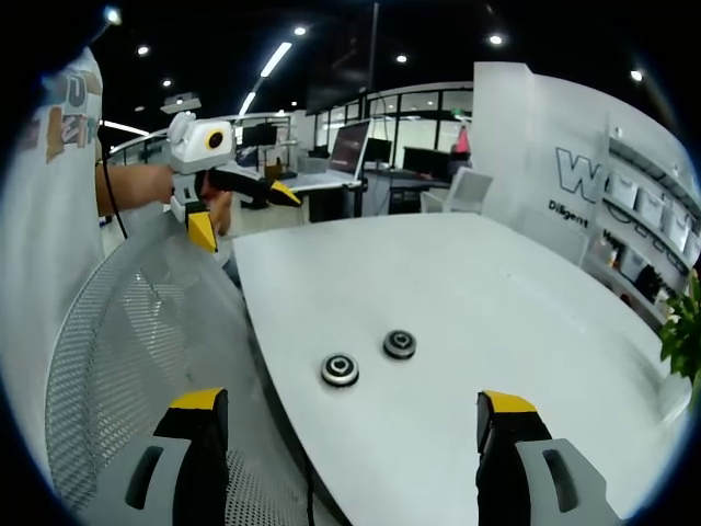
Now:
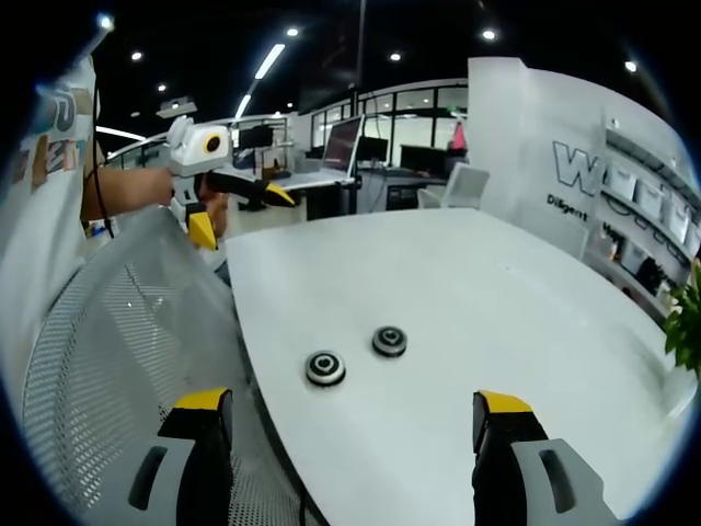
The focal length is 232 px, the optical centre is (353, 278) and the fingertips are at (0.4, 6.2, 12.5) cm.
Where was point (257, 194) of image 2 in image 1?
[262, 193]
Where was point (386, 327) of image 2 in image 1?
[396, 330]
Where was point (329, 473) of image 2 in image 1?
[345, 472]
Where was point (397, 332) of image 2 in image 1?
[407, 336]
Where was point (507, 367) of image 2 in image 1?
[509, 371]
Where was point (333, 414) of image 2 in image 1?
[347, 416]
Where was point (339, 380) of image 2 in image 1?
[353, 381]
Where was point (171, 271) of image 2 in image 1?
[176, 269]
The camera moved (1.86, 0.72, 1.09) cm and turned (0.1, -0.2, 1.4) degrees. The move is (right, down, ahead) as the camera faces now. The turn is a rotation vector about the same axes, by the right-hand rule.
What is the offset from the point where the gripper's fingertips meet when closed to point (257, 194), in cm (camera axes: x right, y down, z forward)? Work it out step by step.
In image 1: (262, 193)
Lens distortion: too large to triangulate
Estimated depth ~ 27.3 cm
Right of the camera ~ -12.6 cm
Down from the camera ~ -11.1 cm
From the fingertips = (right, down, depth) - fingertips = (-12.6, -11.1, 27.3) - (0.4, 6.2, 12.5) = (-13.0, -17.3, 14.8) cm
Between the fingers? no
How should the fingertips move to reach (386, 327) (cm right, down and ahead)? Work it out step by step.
In image 1: (396, 330)
Lens distortion: too large to triangulate
Estimated depth ~ 28.7 cm
Right of the camera = (x - centre x) * depth / focal length = (386 - 353) * 28.7 / 232 = 4.1 cm
Down from the camera = (y - centre y) * depth / focal length = (327 - 278) * 28.7 / 232 = 6.1 cm
From the fingertips = (right, down, depth) - fingertips = (4.1, 6.1, 28.7) - (0.4, 6.2, 12.5) = (3.7, -0.1, 16.2) cm
Between the fingers? no
